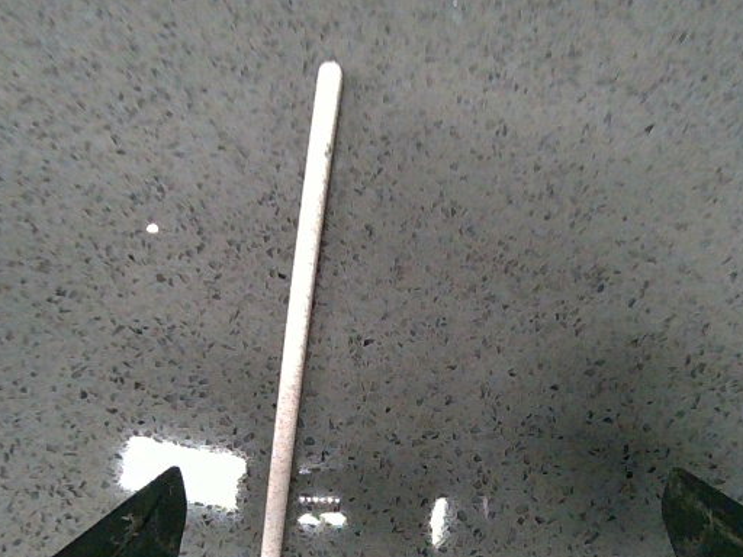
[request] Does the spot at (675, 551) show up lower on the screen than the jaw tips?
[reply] Yep
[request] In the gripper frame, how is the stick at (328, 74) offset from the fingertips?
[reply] Left by 2.0 cm, then up by 5.5 cm, then forward by 12.3 cm
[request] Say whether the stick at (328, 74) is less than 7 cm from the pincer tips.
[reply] Nope
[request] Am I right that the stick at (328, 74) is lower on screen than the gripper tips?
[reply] Nope
